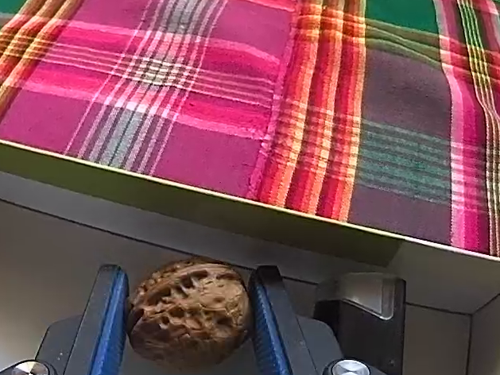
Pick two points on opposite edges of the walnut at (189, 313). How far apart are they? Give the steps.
Physical size ≈ 2.5 cm
Edge pixels: (189, 257), (189, 367)
Size in pixels = 367 − 257 = 110 px
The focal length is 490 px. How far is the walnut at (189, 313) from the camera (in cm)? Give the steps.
Depth = focal length × physical size ÷ size in pixels = 490 × 2.5 ÷ 110 = 11.1 cm
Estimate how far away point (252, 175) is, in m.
0.159
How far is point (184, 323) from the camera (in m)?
0.102
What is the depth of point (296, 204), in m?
0.151
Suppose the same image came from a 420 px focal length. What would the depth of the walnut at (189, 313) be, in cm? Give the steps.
Depth = focal length × physical size ÷ size in pixels = 420 × 2.5 ÷ 110 = 9.5 cm
